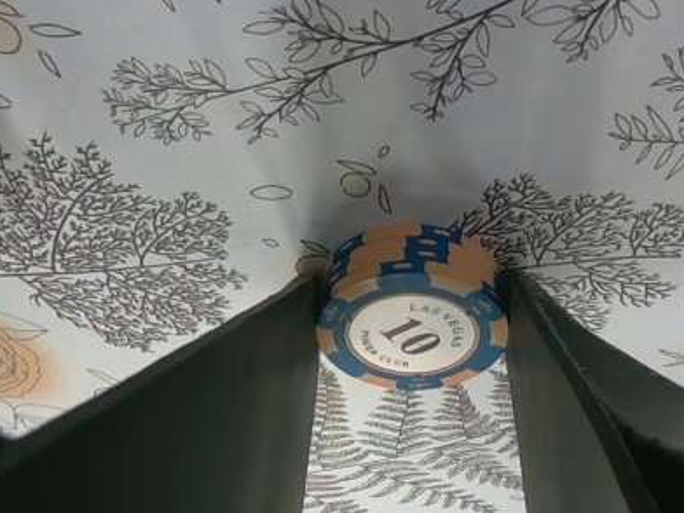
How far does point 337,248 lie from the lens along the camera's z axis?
144 mm

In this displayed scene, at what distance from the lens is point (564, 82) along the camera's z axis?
4.34 inches

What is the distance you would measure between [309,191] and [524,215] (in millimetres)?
42

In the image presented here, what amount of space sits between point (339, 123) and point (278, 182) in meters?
0.019

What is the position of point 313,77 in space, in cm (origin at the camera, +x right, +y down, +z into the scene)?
(-0.5, -3.0, 11.5)

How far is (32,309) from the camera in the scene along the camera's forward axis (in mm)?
168

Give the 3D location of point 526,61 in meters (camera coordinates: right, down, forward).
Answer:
(0.030, -0.032, 0.108)

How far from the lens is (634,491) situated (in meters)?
0.061

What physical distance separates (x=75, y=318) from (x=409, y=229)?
0.085m

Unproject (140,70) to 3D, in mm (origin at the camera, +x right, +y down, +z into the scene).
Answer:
(-34, -31, 117)

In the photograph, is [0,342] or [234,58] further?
[0,342]

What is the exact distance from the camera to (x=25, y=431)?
0.210 meters

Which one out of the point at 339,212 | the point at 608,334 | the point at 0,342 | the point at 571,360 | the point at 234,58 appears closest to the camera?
the point at 571,360

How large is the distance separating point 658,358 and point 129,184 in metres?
0.128

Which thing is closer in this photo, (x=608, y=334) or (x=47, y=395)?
(x=608, y=334)

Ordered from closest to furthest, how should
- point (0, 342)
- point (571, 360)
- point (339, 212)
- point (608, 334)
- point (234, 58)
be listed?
point (571, 360), point (234, 58), point (339, 212), point (608, 334), point (0, 342)

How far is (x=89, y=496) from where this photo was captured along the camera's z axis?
5.2cm

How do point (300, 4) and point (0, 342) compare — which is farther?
point (0, 342)

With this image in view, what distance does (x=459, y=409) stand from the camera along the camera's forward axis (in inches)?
7.32

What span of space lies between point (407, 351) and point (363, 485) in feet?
0.308

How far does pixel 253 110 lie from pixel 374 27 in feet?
0.089

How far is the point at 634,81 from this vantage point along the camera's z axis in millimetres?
109

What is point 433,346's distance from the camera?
14.3cm
